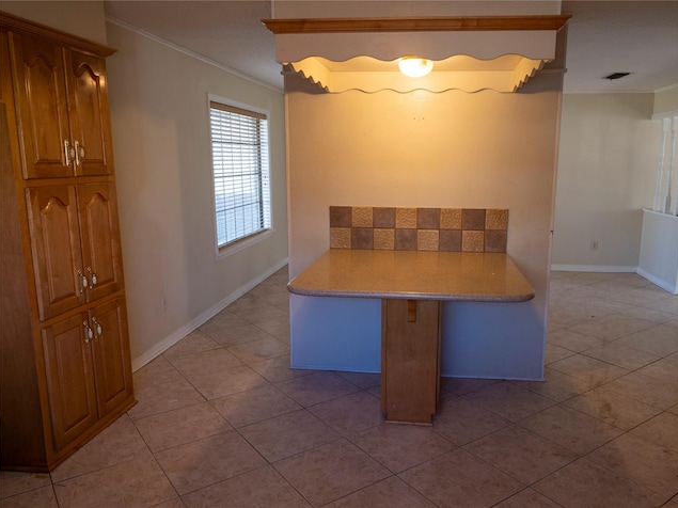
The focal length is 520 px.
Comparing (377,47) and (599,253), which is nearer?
(377,47)

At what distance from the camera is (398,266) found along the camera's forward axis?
280 centimetres

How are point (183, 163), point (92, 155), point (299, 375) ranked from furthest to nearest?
point (183, 163), point (299, 375), point (92, 155)

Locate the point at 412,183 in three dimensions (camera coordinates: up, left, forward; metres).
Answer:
(0.45, -0.47, 3.27)

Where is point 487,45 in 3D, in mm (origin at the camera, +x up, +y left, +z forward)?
(920, -654, 2274)

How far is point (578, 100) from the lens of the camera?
246 inches

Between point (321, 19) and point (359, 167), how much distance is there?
1102 millimetres

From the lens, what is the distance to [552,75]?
3.00m

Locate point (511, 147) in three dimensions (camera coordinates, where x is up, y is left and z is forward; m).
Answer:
(0.65, -1.05, 3.14)

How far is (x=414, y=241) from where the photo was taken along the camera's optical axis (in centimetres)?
331

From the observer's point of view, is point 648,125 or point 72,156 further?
point 648,125

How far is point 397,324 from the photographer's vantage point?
106 inches

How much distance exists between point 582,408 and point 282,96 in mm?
5193

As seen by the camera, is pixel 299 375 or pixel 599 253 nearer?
pixel 299 375

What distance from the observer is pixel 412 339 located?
8.90 ft

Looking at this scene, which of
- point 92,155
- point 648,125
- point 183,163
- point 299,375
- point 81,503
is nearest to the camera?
point 81,503

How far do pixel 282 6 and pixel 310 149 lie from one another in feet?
2.84

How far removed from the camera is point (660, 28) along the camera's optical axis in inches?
128

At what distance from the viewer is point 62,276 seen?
7.89 ft

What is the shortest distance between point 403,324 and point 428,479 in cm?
75

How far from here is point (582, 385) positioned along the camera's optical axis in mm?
3302

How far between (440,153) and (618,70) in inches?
108

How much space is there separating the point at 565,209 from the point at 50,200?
19.5 feet
